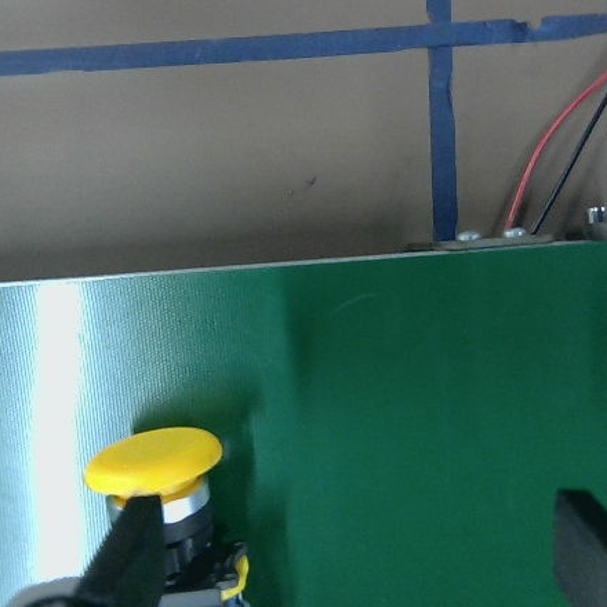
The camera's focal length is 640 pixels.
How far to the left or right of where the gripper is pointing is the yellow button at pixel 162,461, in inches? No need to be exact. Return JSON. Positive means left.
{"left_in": 2}
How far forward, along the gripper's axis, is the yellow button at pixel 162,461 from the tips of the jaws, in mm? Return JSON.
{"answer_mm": 31}
